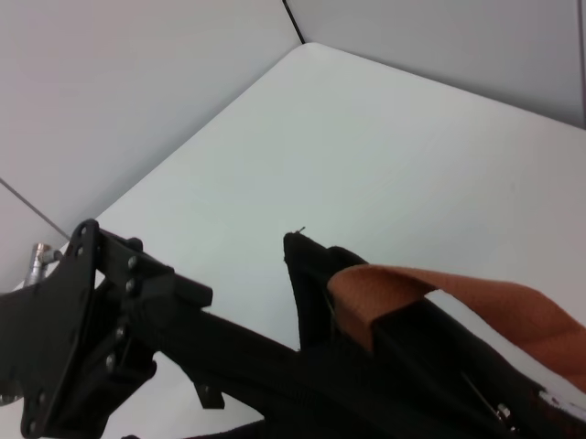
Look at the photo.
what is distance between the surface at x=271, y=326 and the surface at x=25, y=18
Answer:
15.7 inches
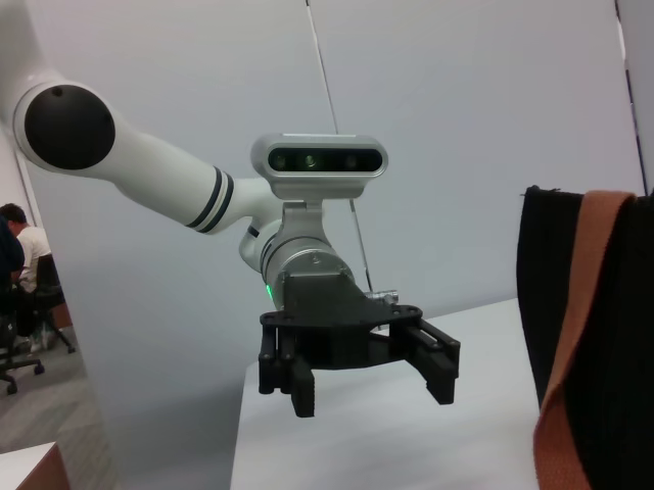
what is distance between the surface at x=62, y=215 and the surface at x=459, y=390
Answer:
21.3 inches
